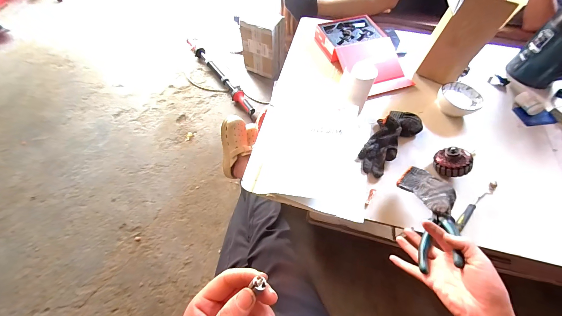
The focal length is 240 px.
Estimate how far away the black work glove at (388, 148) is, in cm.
63.5
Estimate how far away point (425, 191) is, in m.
0.46
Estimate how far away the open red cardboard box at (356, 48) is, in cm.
79.8
